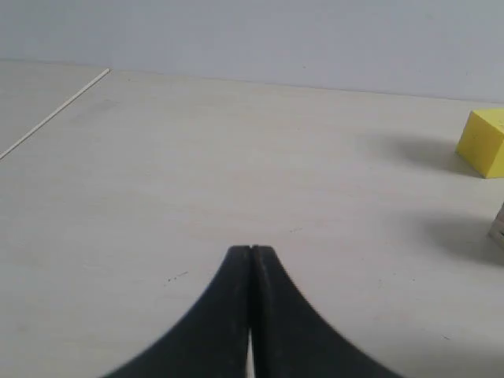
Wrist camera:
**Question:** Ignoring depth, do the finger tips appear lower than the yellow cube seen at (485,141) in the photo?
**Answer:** Yes.

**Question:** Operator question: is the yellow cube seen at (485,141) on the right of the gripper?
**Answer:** Yes.

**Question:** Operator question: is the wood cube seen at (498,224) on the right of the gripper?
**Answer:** Yes.

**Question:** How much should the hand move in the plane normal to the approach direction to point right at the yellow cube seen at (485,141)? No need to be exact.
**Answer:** 11 inches to the right, 2 inches down.

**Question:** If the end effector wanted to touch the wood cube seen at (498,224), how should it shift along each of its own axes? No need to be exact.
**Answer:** 9 inches to the right, 4 inches down, 9 inches forward.

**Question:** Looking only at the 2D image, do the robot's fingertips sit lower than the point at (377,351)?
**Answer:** No.

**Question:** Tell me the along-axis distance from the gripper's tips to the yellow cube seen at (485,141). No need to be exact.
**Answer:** 13 inches.

